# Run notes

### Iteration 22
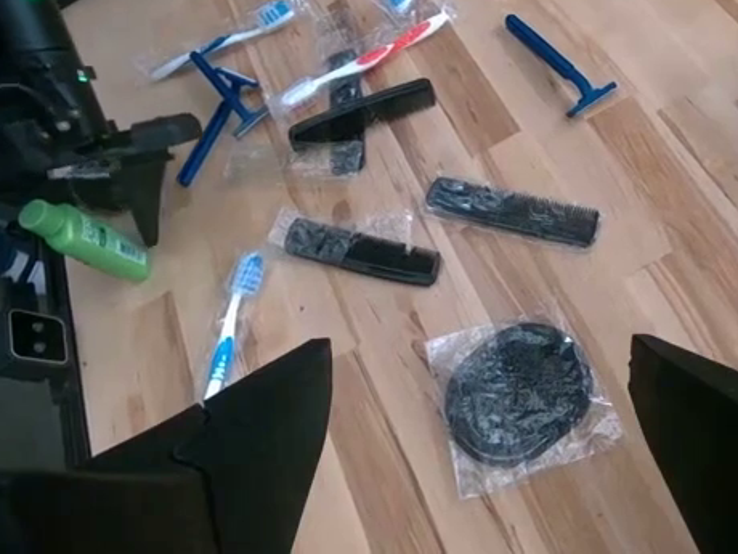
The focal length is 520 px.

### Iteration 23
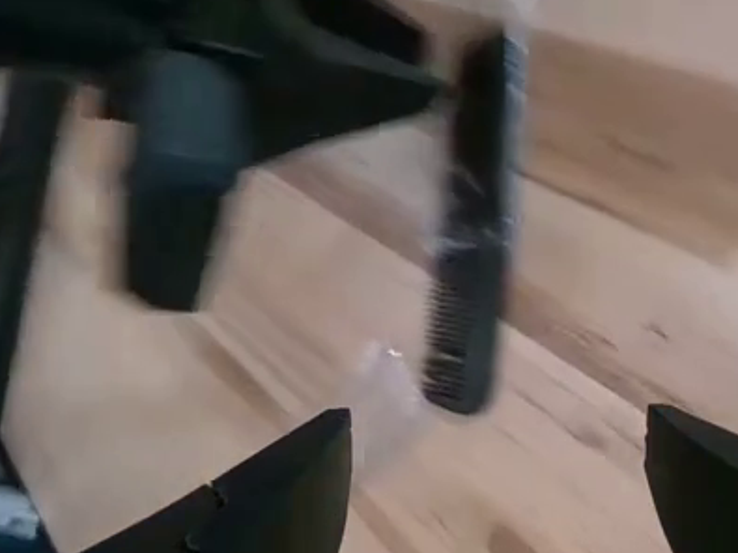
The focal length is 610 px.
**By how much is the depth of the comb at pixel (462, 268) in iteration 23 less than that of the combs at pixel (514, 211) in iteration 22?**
16.1 cm

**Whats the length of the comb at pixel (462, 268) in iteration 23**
13.3 cm

